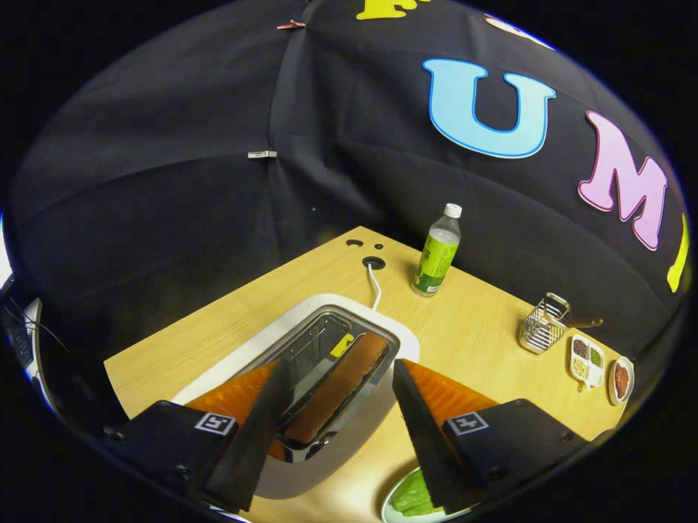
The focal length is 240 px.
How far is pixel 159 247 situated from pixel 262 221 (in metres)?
0.355

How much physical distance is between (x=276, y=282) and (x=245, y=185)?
1.325ft

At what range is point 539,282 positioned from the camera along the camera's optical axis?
1.571ft

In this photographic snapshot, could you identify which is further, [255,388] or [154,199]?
[154,199]

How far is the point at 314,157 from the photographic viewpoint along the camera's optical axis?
0.678 metres

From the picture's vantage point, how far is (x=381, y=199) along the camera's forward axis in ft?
2.173

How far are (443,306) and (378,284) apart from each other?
0.469ft

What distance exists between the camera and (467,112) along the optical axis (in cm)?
39.2

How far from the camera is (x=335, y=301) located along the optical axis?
0.690 feet

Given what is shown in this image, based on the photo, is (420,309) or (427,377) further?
(420,309)

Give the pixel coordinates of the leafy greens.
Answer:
(412, 495)

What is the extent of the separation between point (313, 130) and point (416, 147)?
0.324m

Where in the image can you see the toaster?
(312, 378)

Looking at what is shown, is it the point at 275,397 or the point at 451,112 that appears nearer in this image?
the point at 275,397

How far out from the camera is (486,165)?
445mm

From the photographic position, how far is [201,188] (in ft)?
1.747

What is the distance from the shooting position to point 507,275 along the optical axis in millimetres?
533

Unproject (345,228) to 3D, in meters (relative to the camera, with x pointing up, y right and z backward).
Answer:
(0.127, -0.011, -0.789)

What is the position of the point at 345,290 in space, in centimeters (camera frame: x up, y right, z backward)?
(-6.3, -0.6, -45.3)
